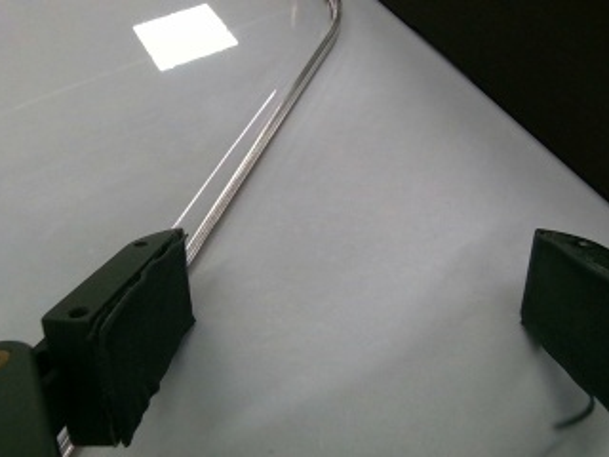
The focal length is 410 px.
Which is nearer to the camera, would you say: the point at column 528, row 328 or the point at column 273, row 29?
The point at column 528, row 328
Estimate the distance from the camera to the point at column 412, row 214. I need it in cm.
11.3 centimeters
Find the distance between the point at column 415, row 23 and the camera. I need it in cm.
14.3 centimeters
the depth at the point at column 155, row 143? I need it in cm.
12.8 centimeters
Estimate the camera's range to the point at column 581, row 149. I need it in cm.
10.9 centimeters
